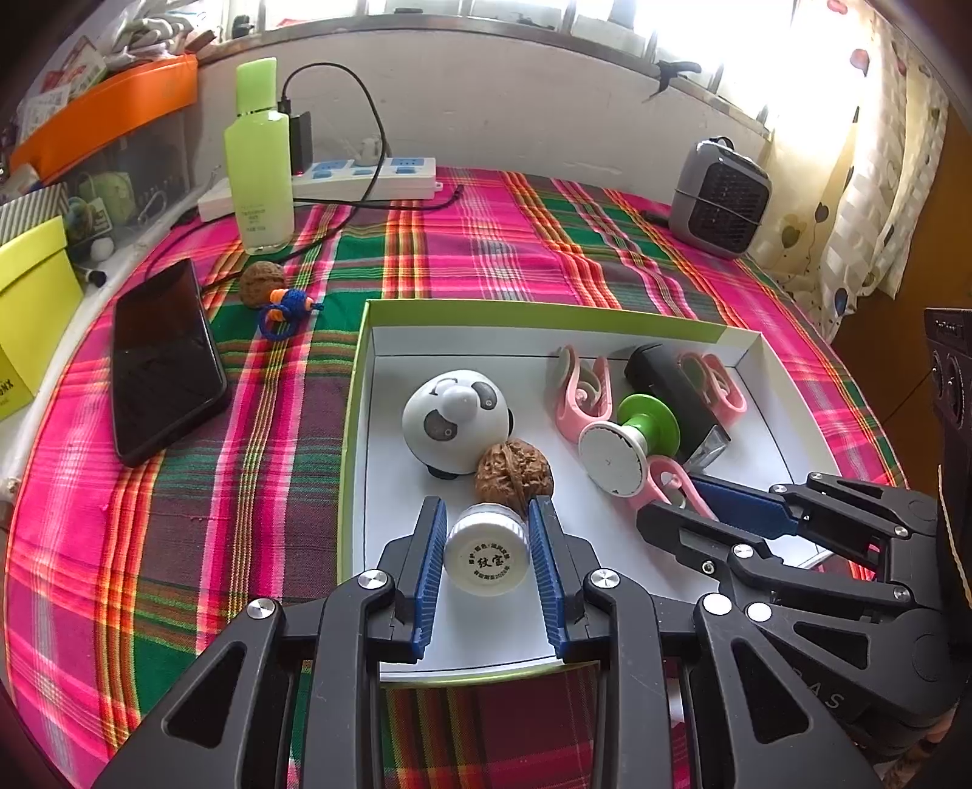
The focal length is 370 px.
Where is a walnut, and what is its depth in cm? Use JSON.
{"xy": [513, 470], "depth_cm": 12.6}
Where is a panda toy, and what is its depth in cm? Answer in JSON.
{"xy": [455, 419], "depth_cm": 13.9}
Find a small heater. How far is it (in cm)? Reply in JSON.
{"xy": [719, 196], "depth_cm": 29.7}
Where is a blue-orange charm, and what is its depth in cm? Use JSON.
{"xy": [285, 307], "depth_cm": 17.0}
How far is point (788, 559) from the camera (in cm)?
13.9
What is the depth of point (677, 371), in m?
0.166
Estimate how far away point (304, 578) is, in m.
0.114
